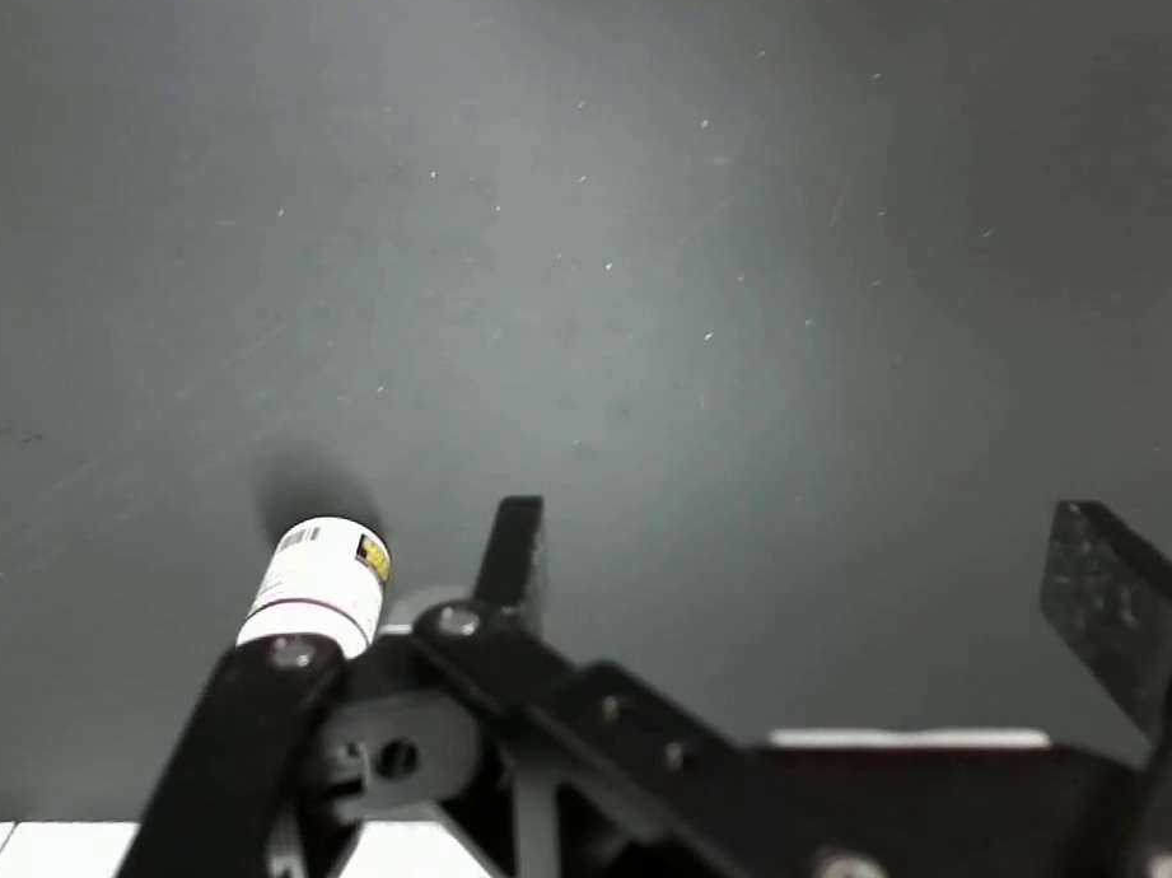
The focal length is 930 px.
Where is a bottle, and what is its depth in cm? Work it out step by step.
Location: (320, 579)
Opposite edges: (265, 576), (383, 600)
Apparent span = sqrt((383 - 265)^2 + (600 - 576)^2) = 120 px
Real span: about 5.4 cm
Distance from the camera = focal length * real span / apparent span = 930 * 5.4 / 120 = 41.9 cm
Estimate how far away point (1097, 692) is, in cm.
56.5
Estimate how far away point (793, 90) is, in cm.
37.2
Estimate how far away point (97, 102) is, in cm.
35.8
